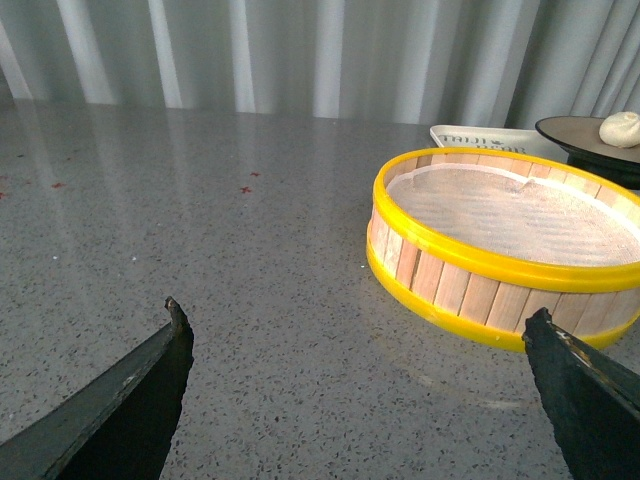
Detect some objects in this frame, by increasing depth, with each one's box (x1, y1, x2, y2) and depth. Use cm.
- yellow rimmed wooden tub: [367, 148, 640, 351]; 23.6 cm
- cream round bun: [599, 112, 640, 148]; 51.6 cm
- white rectangular tray: [430, 125, 568, 163]; 69.1 cm

